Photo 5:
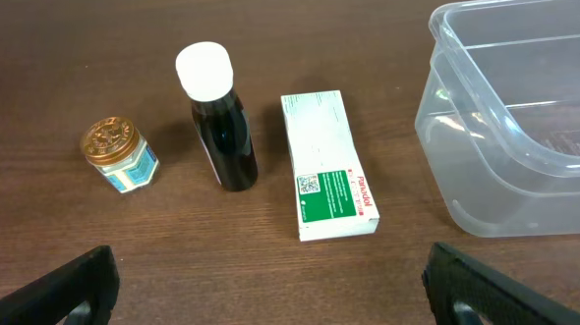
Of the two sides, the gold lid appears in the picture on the left.
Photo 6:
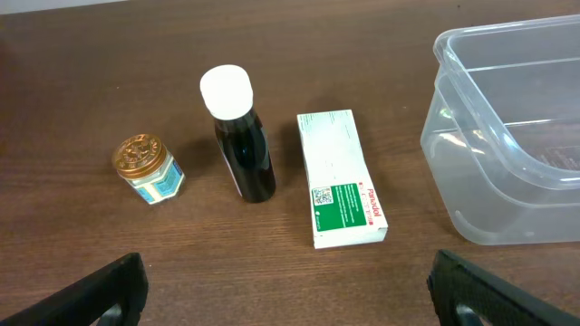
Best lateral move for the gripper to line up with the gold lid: left.
